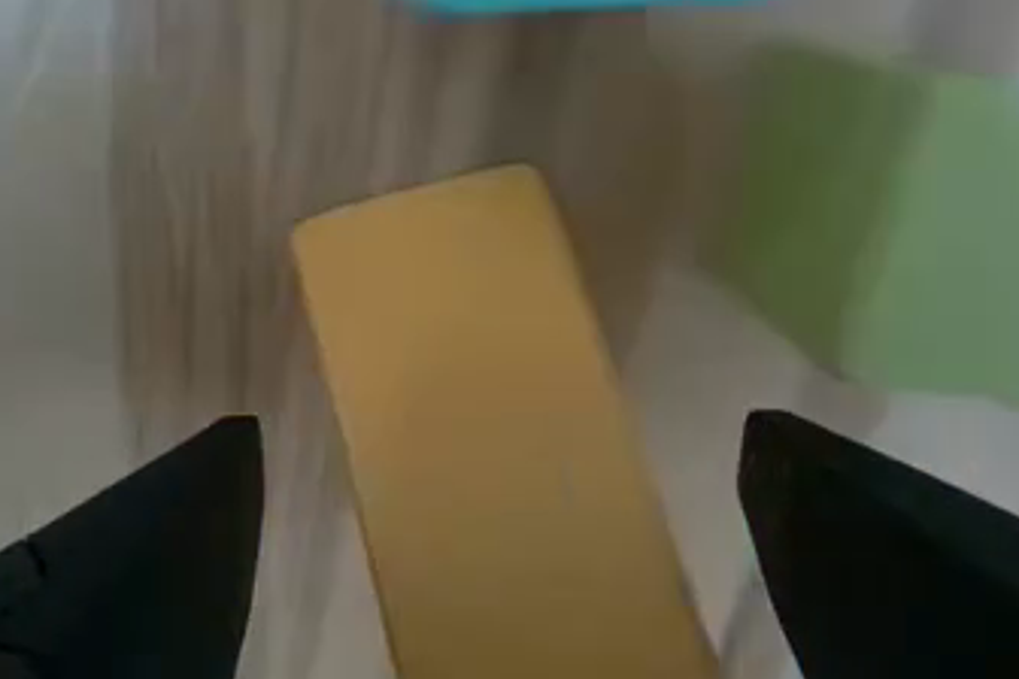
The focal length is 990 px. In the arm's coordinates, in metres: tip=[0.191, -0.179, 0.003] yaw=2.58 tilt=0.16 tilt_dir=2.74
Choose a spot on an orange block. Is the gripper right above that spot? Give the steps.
Orange block: at (495, 462)
Where the gripper would land: (503, 460)
Offset right in the picture ≈ -0.005 m
Offset up in the picture ≈ 0.008 m
Picture right, in the arm's axes = (cos(yaw), sin(yaw)) = (cos(2.58), sin(2.58)) = (-0.846, 0.533)
Picture up, in the arm's axes = (-sin(yaw), cos(yaw)) = (-0.533, -0.846)
Move = offset right × picture right + offset up × picture up = -0.005 × (-0.846, 0.533) + 0.008 × (-0.533, -0.846) = (0.000, -0.009) m
New position = tip + move = (0.191, -0.179) + (0.000, -0.009) = (0.191, -0.188) m
Length of the move = √(0.000² + (-0.009)²) = 0.009 m
Lined up (within 0.02 m)? 0.009 < 0.02, so yes
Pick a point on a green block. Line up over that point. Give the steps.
Green block: at (950, 234)
Where the gripper would land: (503, 460)
Offset right in the picture ≈ 0.038 m
Offset up in the picture ≈ 0.028 m
Picture right, in the arm's axes = (cos(yaw), sin(yaw)) = (cos(2.58), sin(2.58)) = (-0.846, 0.533)
Picture up, in the arm's axes = (-sin(yaw), cos(yaw)) = (-0.533, -0.846)
Move = offset right × picture right + offset up × picture up = 0.038 × (-0.846, 0.533) + 0.028 × (-0.533, -0.846) = (-0.047, -0.003) m
New position = tip + move = (0.191, -0.179) + (-0.047, -0.003) = (0.144, -0.182) m
Length of the move = √((-0.047)² + (-0.003)²) = 0.047 m
Lined up before moving (within 0.02 m)? 0.047 ≥ 0.02, so no
